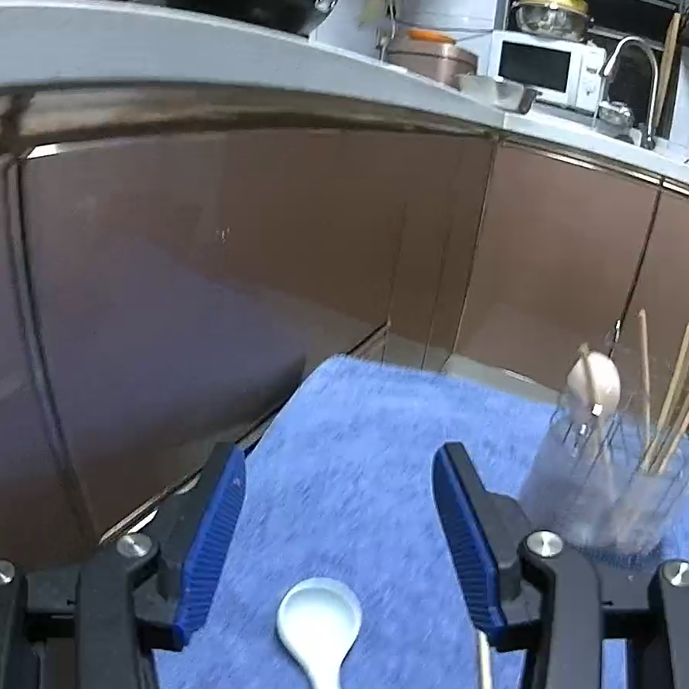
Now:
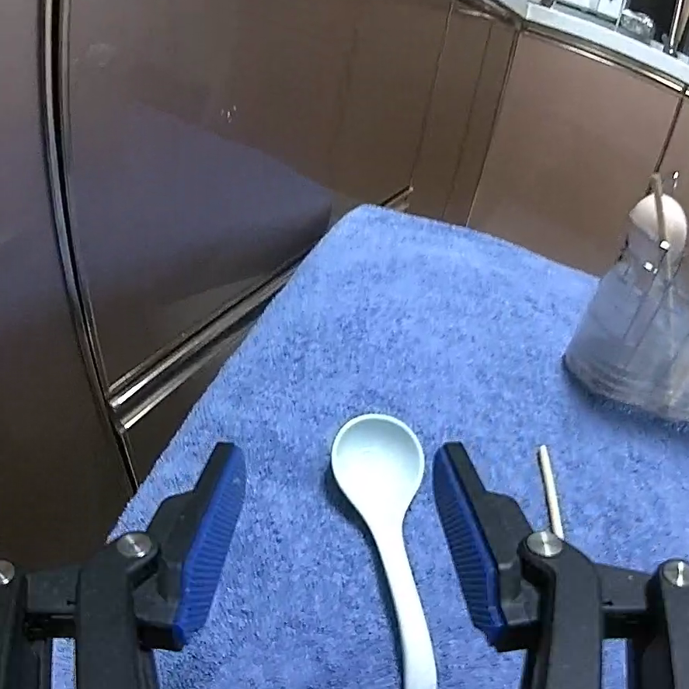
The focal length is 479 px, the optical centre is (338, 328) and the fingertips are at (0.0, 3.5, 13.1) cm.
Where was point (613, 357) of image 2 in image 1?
[556, 507]
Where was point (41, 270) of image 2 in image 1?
[28, 430]
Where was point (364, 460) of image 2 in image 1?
[307, 619]
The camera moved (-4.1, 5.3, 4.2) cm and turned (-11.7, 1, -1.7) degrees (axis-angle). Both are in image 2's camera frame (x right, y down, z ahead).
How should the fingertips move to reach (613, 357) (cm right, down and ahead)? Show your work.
Match in image 1: (556, 507)
Lens distortion: too large to triangulate
Depth ≈ 30.7 cm
Right of the camera ≈ 20.0 cm
Down from the camera ≈ 2.1 cm
From the fingertips = (right, down, depth) - fingertips = (20.0, 2.1, 30.7) - (0.0, 3.5, 13.1) = (20.0, -1.4, 17.6) cm
Is that point where the fingertips would close? no
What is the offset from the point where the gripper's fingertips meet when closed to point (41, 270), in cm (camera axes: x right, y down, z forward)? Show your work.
Match in image 1: (28, 430)
Lens distortion: too large to triangulate
Depth ≈ 21.9 cm
Right of the camera ≈ -15.9 cm
Down from the camera ≈ -3.1 cm
From the fingertips = (right, down, depth) - fingertips = (-15.9, -3.1, 21.9) - (0.0, 3.5, 13.1) = (-15.9, -6.6, 8.8) cm
Is that point where the fingertips would close? no
